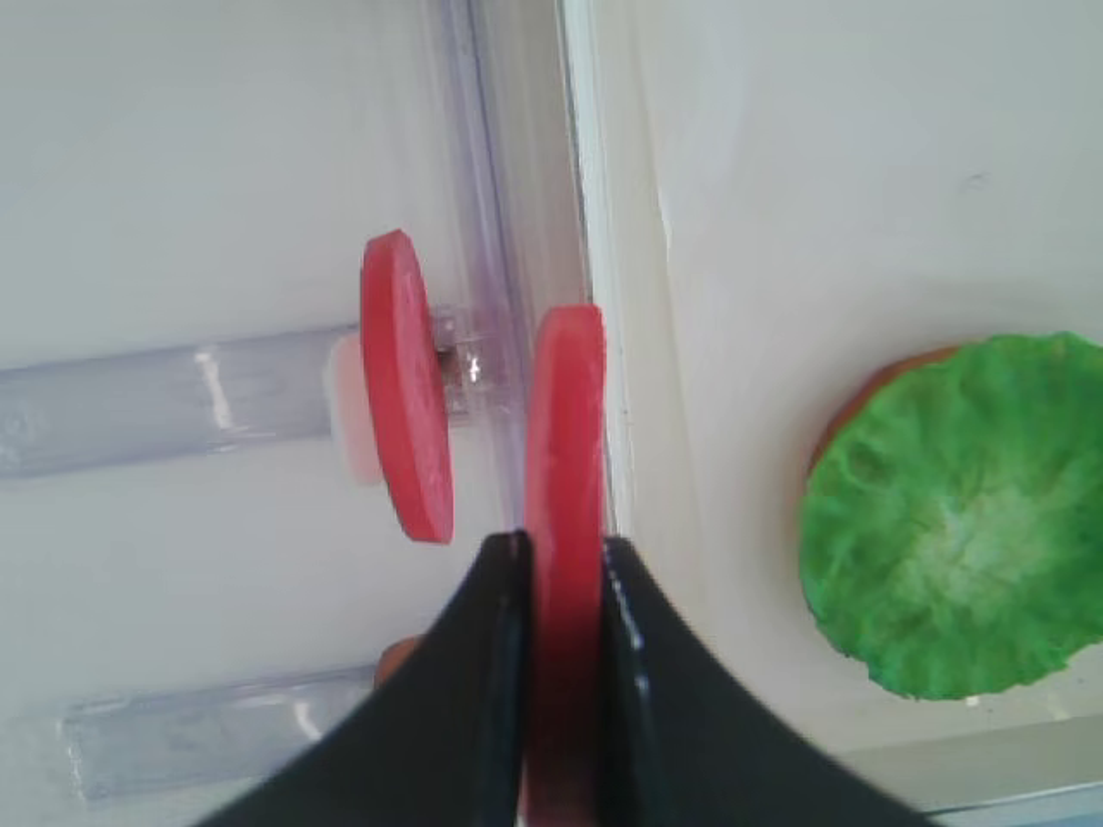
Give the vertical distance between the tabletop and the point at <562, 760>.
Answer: About 17.4 cm.
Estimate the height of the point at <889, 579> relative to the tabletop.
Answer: About 2.0 cm.
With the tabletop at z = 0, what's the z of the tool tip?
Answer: About 14.4 cm.
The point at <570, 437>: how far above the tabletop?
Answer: About 16.3 cm.
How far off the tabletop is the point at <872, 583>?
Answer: About 2.0 cm.
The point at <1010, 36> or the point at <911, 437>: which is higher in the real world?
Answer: The point at <911, 437>.
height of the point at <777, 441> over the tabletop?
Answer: About 0.0 cm.
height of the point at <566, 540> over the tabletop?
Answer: About 16.7 cm.
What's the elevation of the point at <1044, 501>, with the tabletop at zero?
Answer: About 1.8 cm.
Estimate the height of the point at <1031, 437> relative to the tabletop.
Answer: About 1.9 cm.
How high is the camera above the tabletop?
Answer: About 25.4 cm.
